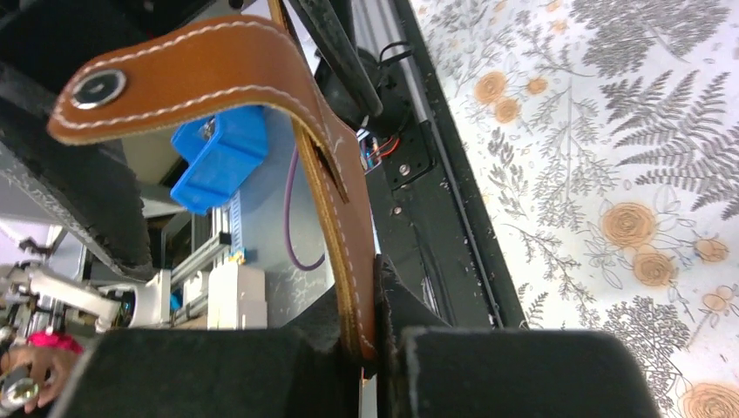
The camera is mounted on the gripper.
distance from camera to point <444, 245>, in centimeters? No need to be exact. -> 44 centimeters
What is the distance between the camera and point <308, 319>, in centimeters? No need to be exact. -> 8 centimeters
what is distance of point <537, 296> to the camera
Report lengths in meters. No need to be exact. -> 0.36 meters
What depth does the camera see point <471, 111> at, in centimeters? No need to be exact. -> 45 centimeters
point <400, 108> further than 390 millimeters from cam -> Yes
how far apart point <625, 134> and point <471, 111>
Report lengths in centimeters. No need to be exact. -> 17 centimeters
